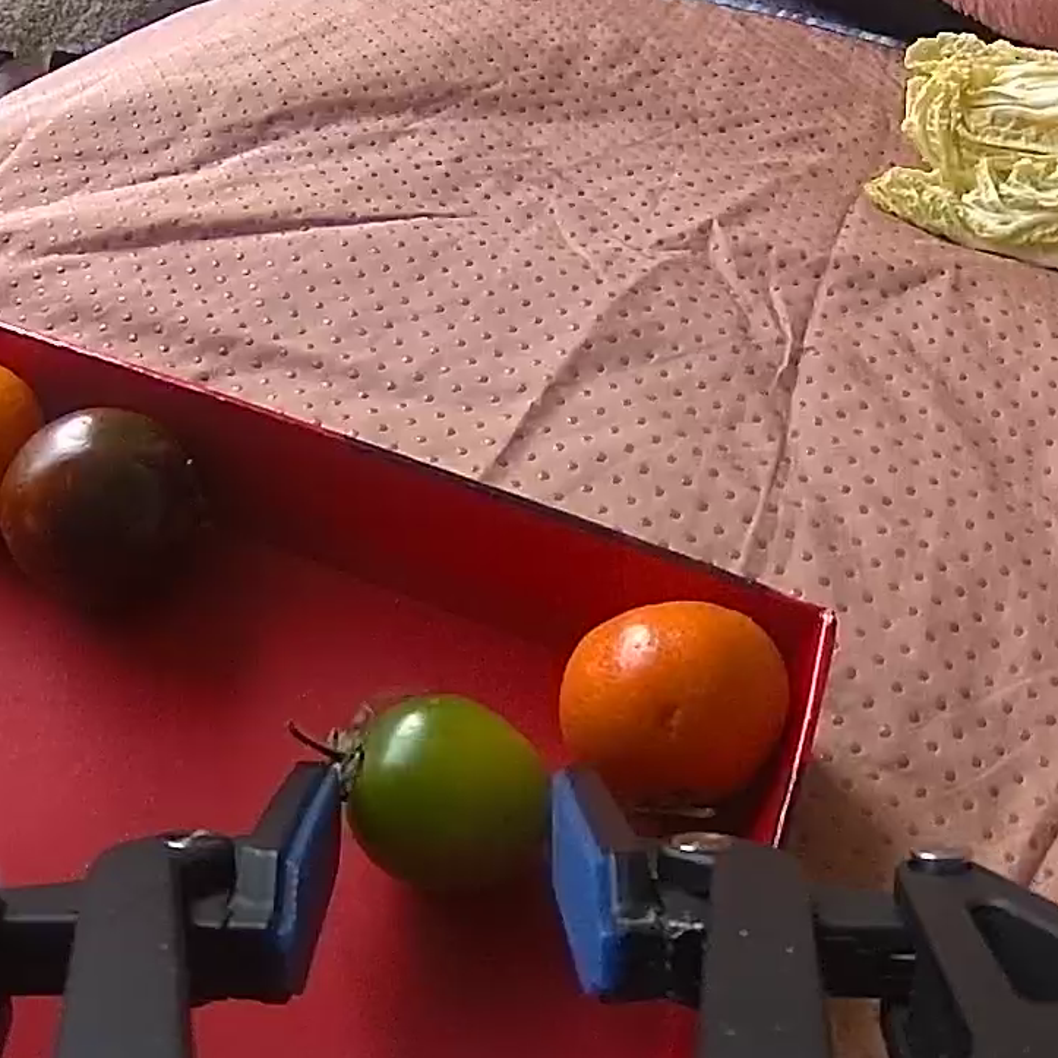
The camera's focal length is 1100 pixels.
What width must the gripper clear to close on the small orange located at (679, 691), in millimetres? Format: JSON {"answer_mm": 37}
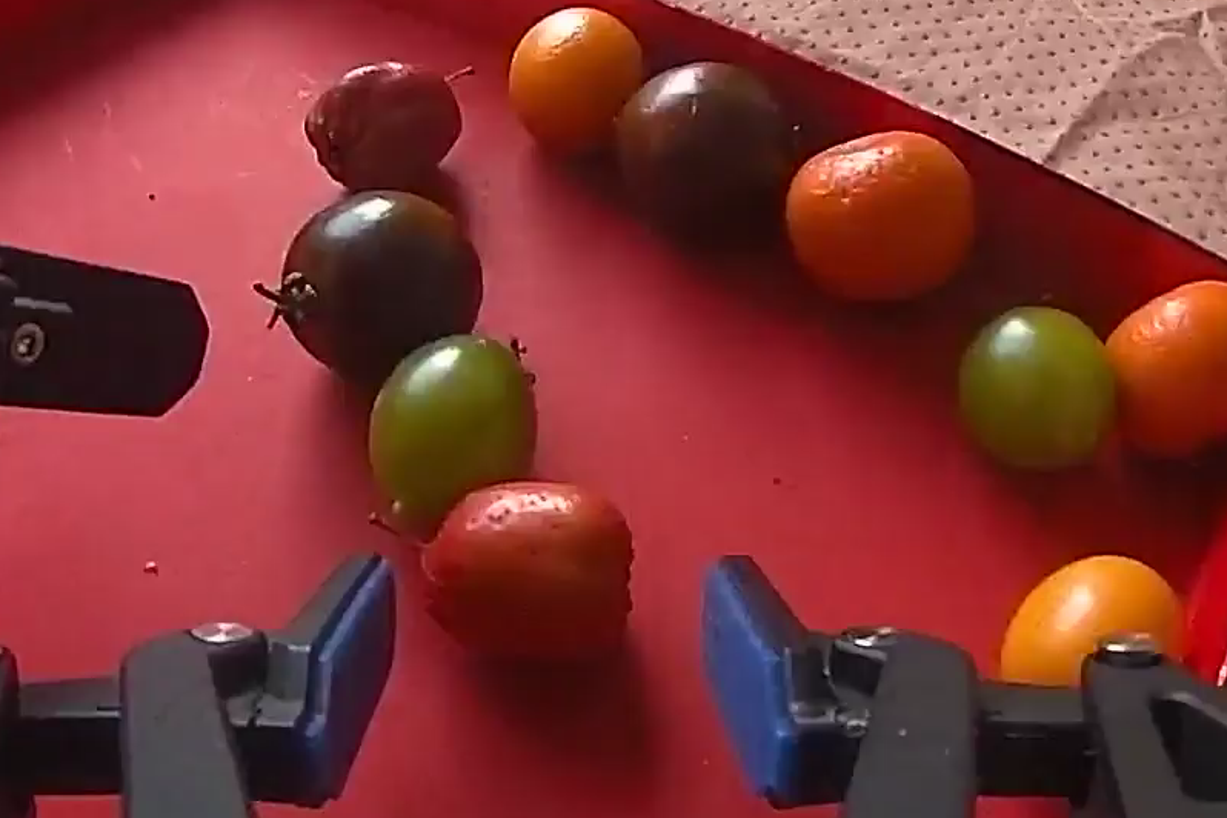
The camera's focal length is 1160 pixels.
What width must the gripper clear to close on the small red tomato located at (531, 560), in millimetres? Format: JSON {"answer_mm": 32}
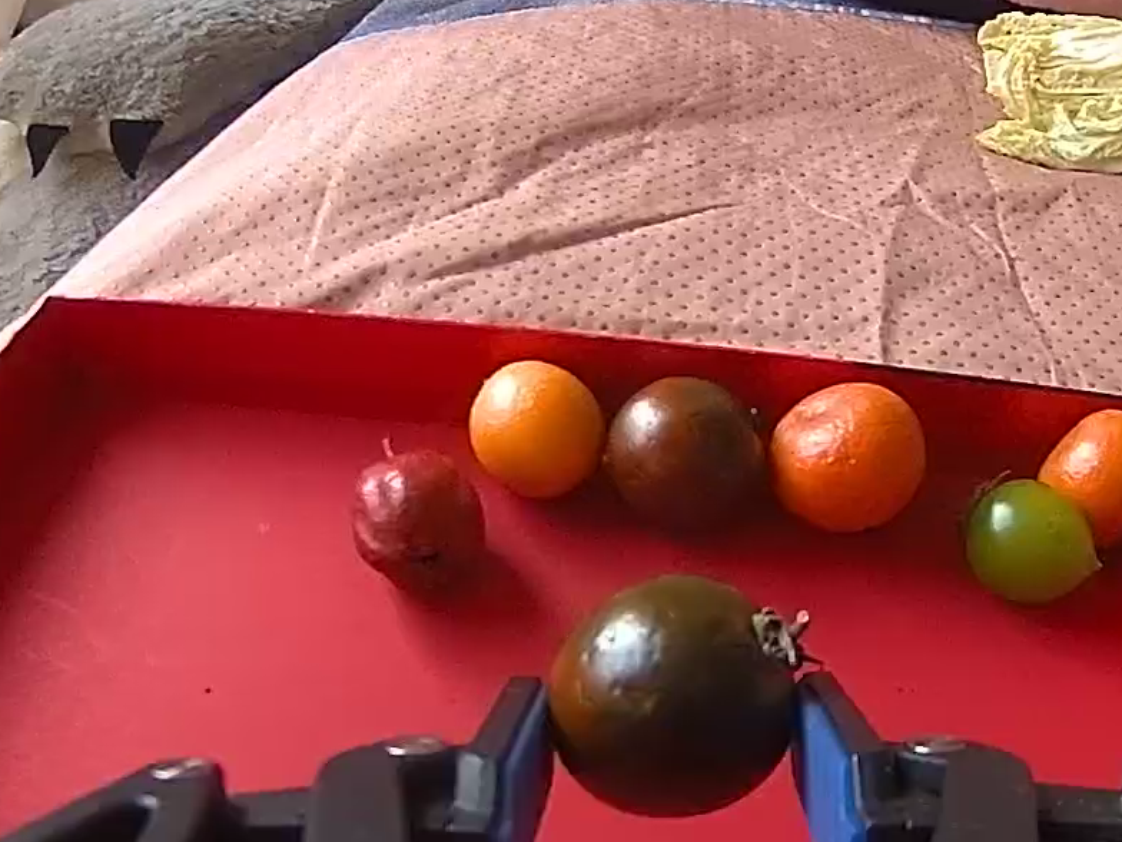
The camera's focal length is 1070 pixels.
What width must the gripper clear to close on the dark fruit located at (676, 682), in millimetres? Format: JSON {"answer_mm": 32}
